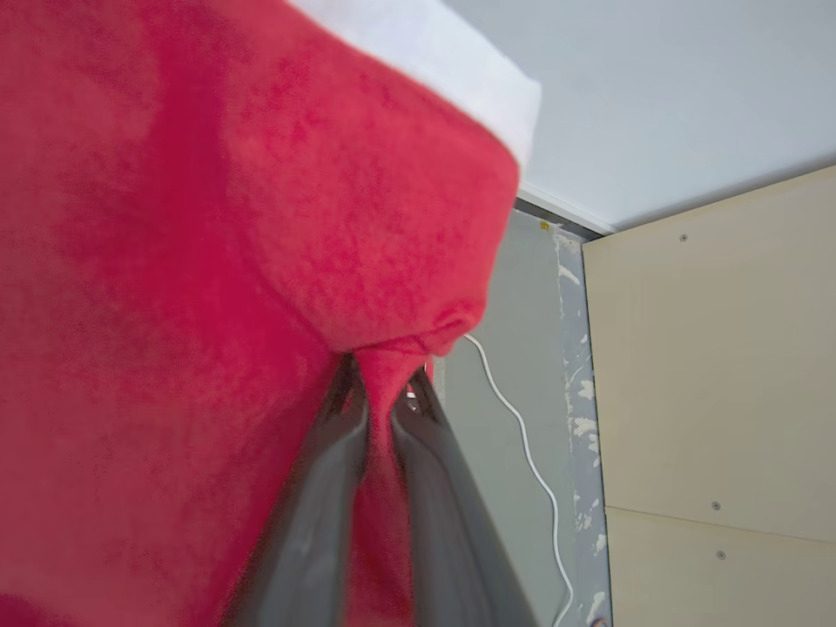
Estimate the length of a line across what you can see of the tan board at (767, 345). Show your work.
Real size: about 54.1 cm
Endpoints: (767, 188), (767, 531)
Apparent size = 531 - 188 = 343 px
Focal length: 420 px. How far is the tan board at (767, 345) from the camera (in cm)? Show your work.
Distance = focal length * real size / apparent size = 420 * 54.1 / 343 = 66.2 cm
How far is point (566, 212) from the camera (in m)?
0.808
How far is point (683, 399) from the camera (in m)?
0.756
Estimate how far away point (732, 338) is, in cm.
69.2
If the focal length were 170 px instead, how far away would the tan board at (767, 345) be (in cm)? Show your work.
Distance = focal length * real size / apparent size = 170 * 54.1 / 343 = 26.8 cm
